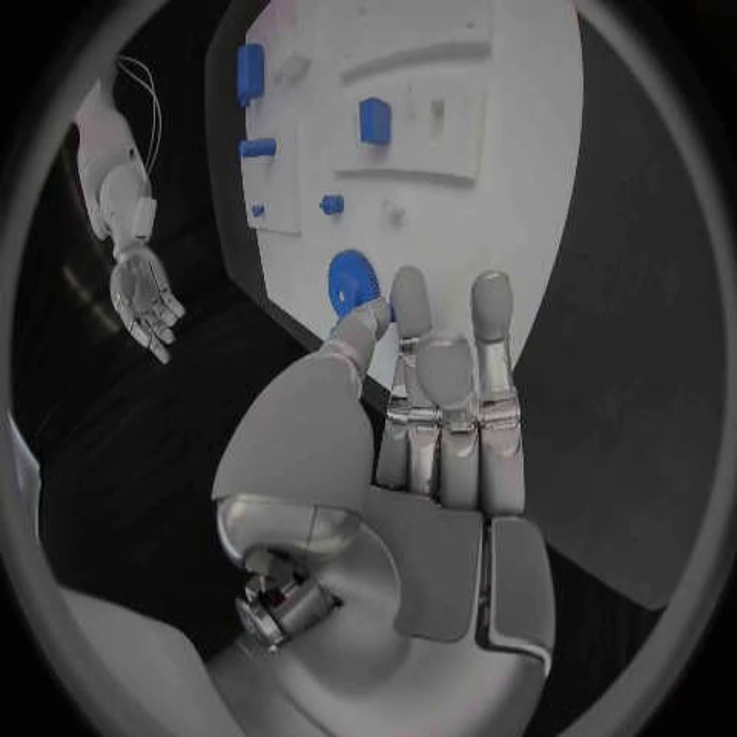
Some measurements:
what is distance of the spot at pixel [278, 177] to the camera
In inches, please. 6.9 inches
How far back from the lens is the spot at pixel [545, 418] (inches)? 4.8 inches
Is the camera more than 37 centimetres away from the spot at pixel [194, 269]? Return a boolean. true
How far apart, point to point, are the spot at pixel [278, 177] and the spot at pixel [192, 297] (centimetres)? 112.8 centimetres
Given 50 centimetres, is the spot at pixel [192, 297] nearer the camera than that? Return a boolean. false
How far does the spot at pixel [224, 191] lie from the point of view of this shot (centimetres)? 32.4 centimetres
